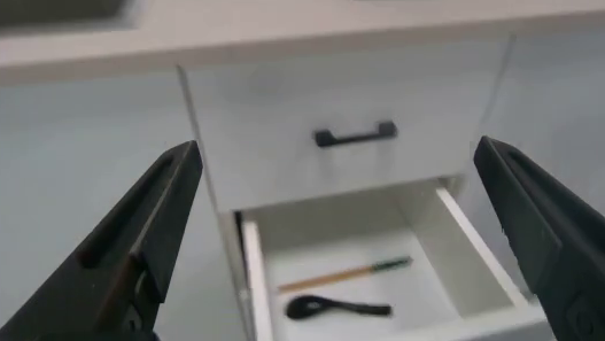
which is deeper point <98, 122> or point <57, 287>
point <98, 122>

which of point <150, 117> and point <555, 276> does the camera see from farther away
point <150, 117>

please estimate depth for point <185, 295>
(Unit: cm) Number only.
61.9

Less than 5 cm from the camera: is that where point <598, 294> is?
no

How far is point <413, 200> from where the picture was taken, in cm? Number only.
70.1

